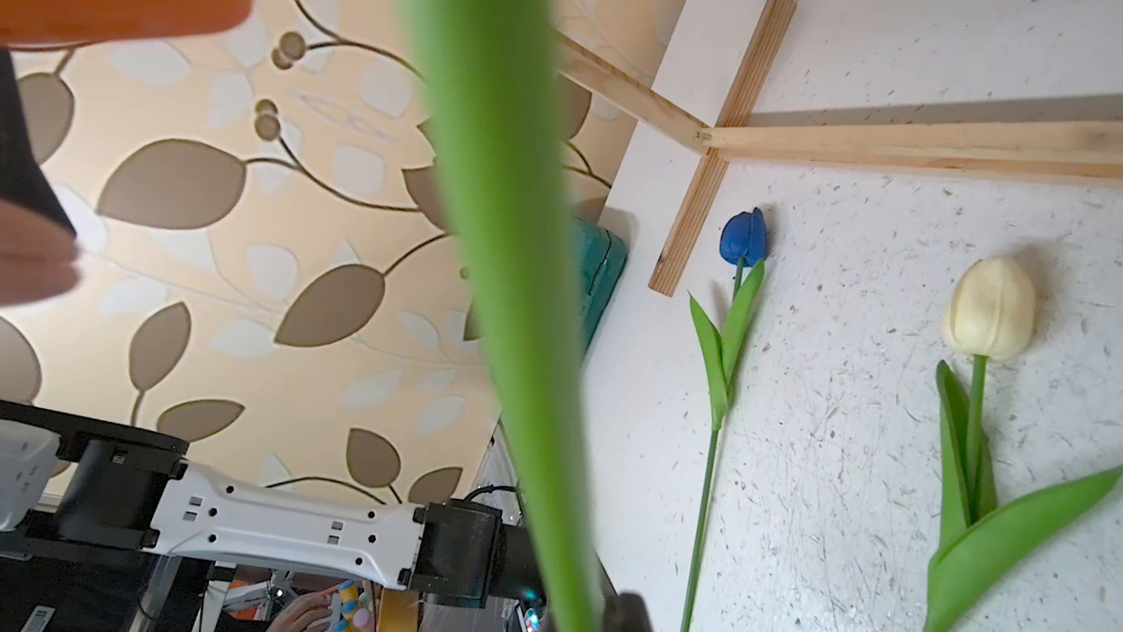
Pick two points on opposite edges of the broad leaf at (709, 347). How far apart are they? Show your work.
Actual span ≈ 8.5 cm
Edges: (702, 308), (724, 419)
Apparent span = sqrt((724 - 702)^2 + (419 - 308)^2) = 113 px
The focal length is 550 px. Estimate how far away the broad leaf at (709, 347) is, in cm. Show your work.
Depth = focal length * actual span / apparent span = 550 * 8.5 / 113 = 41.4 cm
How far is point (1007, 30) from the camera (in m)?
0.303
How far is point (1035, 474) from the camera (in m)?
0.238
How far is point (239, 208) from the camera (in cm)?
65.9
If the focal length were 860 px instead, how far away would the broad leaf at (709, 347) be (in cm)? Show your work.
Depth = focal length * actual span / apparent span = 860 * 8.5 / 113 = 64.7 cm
